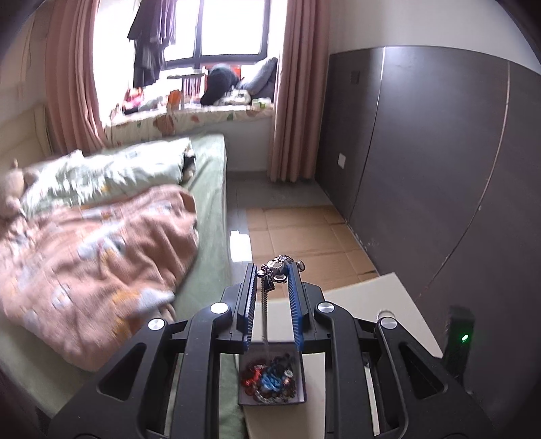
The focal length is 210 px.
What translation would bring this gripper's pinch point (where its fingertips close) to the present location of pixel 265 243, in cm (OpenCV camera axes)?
(-2.9, 12.7, 110.8)

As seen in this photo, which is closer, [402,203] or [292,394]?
[292,394]

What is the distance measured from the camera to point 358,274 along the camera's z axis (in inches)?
41.43

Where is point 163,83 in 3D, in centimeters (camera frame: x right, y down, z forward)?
(-122.6, -152.7, 179.5)

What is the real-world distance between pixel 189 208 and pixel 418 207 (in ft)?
3.07

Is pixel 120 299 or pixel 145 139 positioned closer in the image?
pixel 120 299

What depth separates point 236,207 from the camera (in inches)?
59.95

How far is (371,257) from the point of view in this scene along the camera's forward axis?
113.0 cm

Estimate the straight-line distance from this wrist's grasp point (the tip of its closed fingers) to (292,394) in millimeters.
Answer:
294

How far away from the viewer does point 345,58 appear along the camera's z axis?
1110 millimetres

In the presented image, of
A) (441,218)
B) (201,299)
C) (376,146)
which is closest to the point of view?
(201,299)

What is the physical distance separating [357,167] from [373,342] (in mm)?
1332

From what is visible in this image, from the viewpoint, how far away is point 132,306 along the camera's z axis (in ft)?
0.96

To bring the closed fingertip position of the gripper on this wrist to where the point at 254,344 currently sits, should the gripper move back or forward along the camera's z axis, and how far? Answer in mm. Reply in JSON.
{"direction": "forward", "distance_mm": 183}

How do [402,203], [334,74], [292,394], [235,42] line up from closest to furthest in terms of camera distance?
1. [292,394]
2. [402,203]
3. [334,74]
4. [235,42]

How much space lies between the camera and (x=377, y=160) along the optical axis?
3.363 ft

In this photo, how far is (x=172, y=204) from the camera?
0.60m

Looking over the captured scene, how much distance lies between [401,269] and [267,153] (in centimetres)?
139.7

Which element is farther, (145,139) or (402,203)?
(145,139)

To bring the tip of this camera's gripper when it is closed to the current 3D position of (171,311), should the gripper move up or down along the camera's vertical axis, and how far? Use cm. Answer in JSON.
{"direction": "down", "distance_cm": 16.3}

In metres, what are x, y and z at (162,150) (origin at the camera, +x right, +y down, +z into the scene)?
(-0.508, -0.311, 0.852)

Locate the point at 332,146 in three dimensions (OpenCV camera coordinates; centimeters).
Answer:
(49.3, -55.9, 154.6)

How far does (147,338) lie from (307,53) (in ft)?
5.57

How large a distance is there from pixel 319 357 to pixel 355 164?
120.8 cm

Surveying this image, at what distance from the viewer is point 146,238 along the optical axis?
44.7cm

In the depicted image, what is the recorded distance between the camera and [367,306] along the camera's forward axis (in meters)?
0.42

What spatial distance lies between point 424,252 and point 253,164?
1512 millimetres
